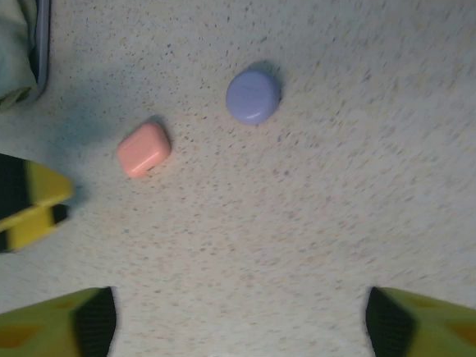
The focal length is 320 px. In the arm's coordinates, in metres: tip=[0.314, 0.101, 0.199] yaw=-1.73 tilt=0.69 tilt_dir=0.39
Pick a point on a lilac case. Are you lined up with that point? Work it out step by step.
Lilac case: pixel (253, 95)
Going straight down, the gripper lands at: (329, 248)
Offset right in the image ≈ -0.056 m
Offset up in the image ≈ 0.132 m
Image right, in the arm's axes = (cos(yaw), sin(yaw)) = (cos(-1.73), sin(-1.73)) = (-0.159, -0.987)
Image up, in the arm's axes = (-sin(yaw), cos(yaw)) = (0.987, -0.159)
Move = offset right × image right + offset up × image up = -0.056 × (-0.159, -0.987) + 0.132 × (0.987, -0.159) = (0.139, 0.034) m
Goal = tip + move = (0.314, 0.101) + (0.139, 0.034) = (0.453, 0.135) m
Length of the move = √(0.139² + 0.034²) = 0.143 m
Lined up (within 0.02 m)? 0.143 ≥ 0.02, so no
